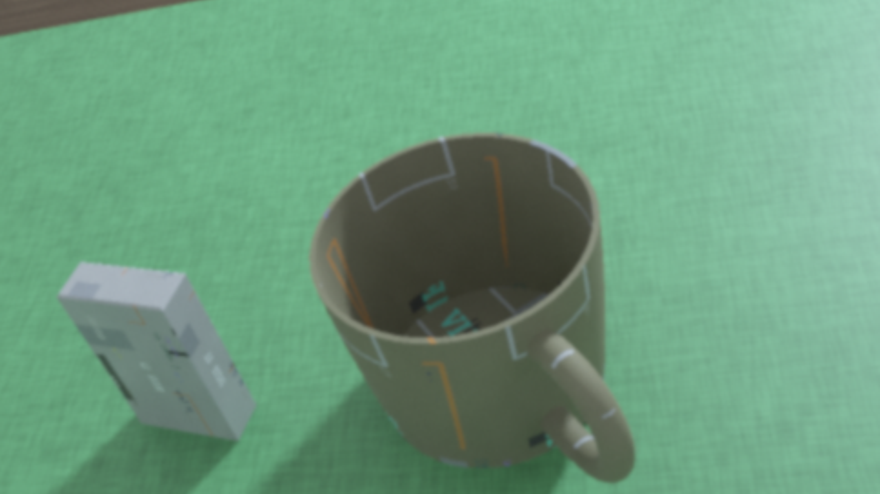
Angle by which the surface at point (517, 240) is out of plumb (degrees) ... 6
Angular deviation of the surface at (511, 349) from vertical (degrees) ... 3
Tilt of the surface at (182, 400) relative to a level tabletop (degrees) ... 90
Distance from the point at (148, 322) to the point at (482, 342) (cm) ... 11
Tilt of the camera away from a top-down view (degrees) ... 46
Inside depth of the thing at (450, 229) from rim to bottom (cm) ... 7
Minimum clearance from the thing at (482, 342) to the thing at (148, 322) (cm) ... 4
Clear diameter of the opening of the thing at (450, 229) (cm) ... 8
